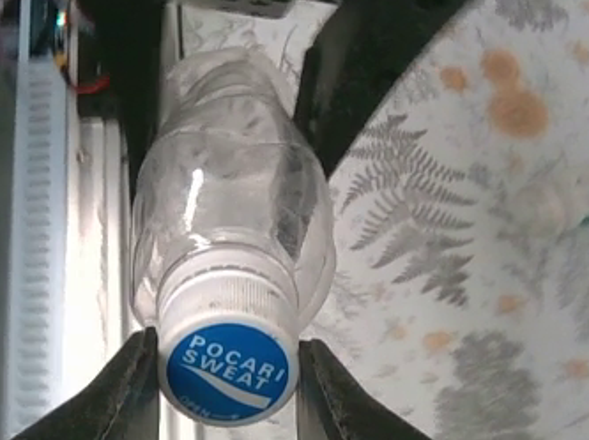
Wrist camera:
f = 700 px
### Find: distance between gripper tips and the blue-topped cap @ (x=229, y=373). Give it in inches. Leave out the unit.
0.4

